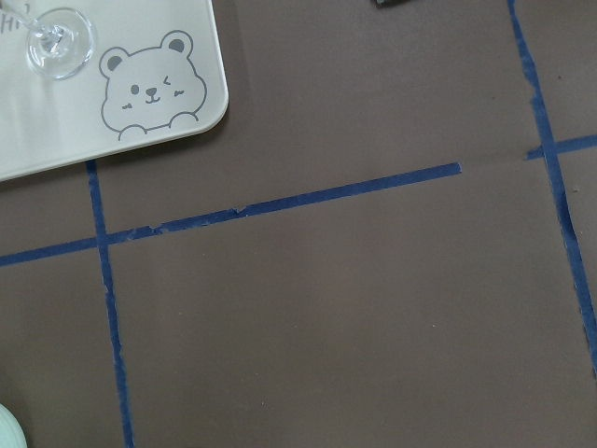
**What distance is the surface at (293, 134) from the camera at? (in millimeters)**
approx. 384 mm

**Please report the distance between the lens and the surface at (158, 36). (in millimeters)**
approx. 406 mm

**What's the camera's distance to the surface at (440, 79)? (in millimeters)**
approx. 371 mm

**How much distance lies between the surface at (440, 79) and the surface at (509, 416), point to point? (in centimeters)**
approx. 28.3 cm

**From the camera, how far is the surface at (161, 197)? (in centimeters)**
approx. 39.5 cm

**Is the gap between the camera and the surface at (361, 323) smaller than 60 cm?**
yes

